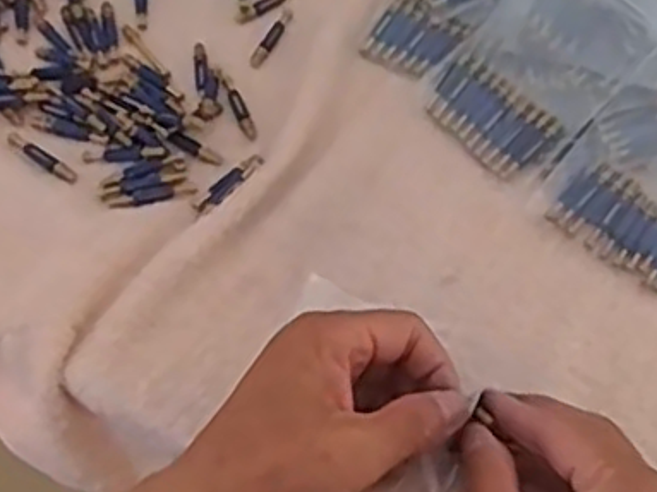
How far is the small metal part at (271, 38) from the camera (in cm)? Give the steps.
Edge pixels: (291, 10), (251, 67)
Actual size ≈ 3.6 cm
Apparent size = √((291 − 251)² + (67 − 10)²) = 70 px
Focal length ≈ 980 px
Distance from the camera = focal length × actual size ÷ apparent size = 980 × 3.6 ÷ 70 = 50.4 cm
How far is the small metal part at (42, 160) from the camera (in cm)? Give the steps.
Edge pixels: (7, 136), (76, 181)
Actual size ≈ 3.9 cm
Apparent size = √((76 − 7)² + (181 − 136)²) = 82 px
Distance from the camera = focal length × actual size ÷ apparent size = 980 × 3.9 ÷ 82 = 46.6 cm
